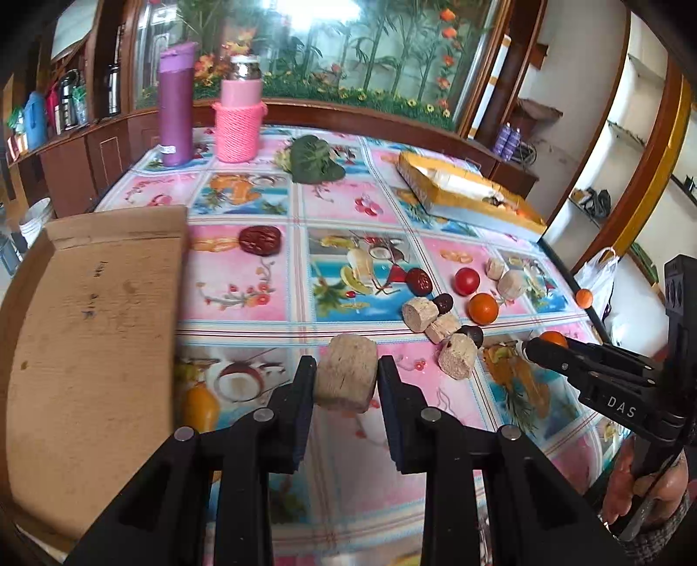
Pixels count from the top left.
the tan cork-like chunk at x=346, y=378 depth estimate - 11 cm
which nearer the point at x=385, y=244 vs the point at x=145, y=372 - the point at x=145, y=372
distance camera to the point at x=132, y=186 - 29 cm
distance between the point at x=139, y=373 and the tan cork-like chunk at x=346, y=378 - 15 cm
